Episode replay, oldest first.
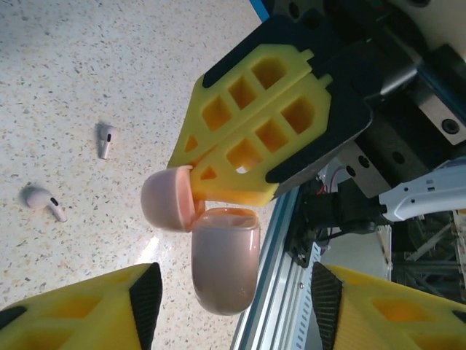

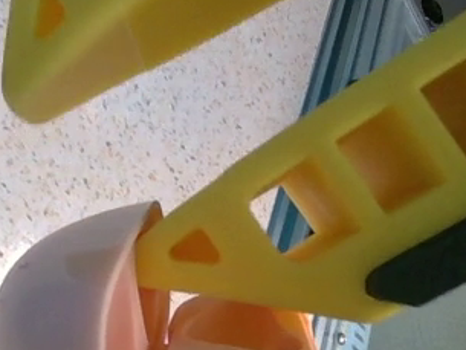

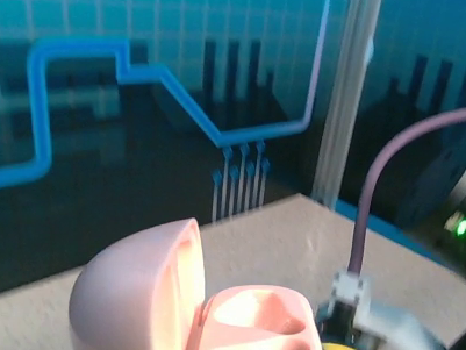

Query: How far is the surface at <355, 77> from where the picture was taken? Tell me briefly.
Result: Approximately 82.8cm.
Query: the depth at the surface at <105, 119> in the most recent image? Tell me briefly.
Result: About 57.1cm.
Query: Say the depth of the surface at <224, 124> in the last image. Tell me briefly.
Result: 70.6cm from the camera.
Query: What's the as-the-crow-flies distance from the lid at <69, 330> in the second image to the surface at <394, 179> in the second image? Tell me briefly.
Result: Roughly 4.1cm.
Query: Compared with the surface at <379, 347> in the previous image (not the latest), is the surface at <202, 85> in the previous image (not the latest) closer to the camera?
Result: yes
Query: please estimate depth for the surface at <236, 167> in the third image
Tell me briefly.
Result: Close to 75.6cm.
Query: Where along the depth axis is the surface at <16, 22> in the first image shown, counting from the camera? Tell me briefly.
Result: 23.2cm, roughly.
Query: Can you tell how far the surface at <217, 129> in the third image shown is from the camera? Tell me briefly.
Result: Somewhere near 69.9cm.
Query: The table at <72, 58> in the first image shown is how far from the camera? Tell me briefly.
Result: Maybe 26.1cm.
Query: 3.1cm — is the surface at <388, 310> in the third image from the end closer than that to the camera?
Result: no
